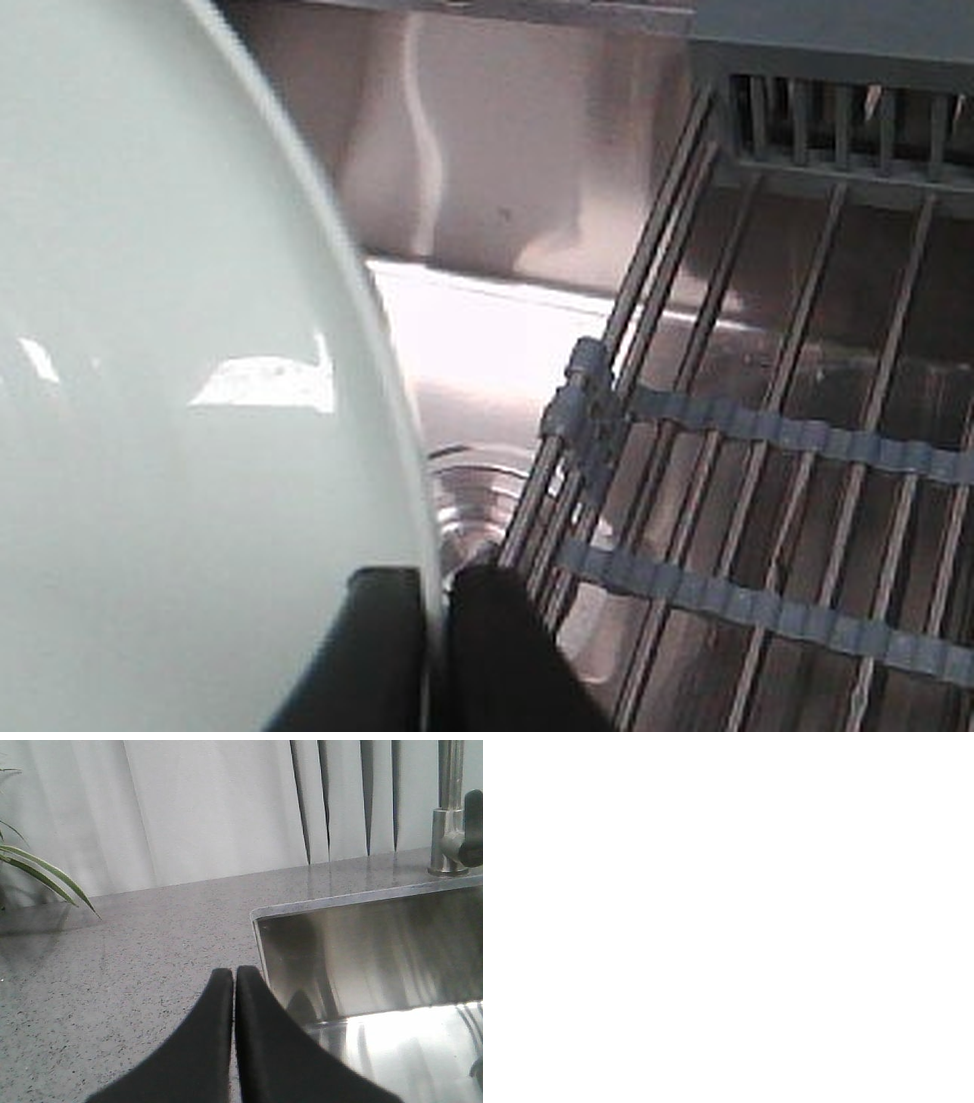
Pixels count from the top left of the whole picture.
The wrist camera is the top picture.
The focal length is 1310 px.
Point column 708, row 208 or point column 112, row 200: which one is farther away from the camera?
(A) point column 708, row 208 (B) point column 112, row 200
(A)
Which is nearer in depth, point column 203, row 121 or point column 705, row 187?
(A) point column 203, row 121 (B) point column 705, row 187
(A)
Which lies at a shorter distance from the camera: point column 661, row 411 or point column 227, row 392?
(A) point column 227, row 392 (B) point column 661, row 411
(A)
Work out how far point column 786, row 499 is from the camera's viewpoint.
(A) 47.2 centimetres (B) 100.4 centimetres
(A)
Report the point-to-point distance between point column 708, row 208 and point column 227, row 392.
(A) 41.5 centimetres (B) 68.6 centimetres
(A)
